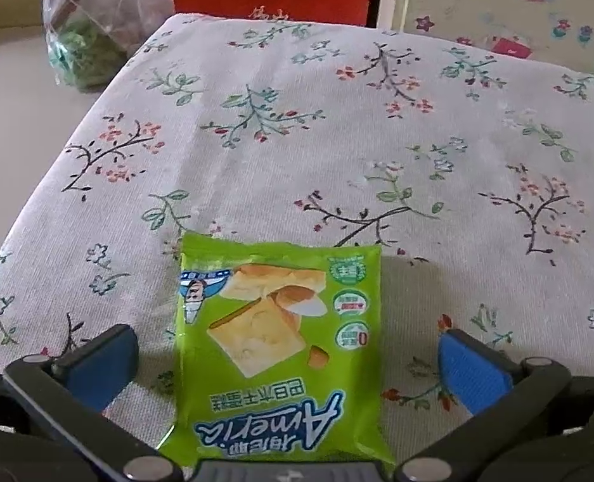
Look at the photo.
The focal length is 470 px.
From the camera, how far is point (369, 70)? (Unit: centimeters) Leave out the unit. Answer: 23.4
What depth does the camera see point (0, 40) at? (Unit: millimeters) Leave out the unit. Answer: 755
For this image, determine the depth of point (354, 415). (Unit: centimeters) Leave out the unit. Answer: 12.3
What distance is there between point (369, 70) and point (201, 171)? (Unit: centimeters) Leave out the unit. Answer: 10.6
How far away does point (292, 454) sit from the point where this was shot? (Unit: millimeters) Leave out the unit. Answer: 117
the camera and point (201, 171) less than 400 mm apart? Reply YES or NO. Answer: YES
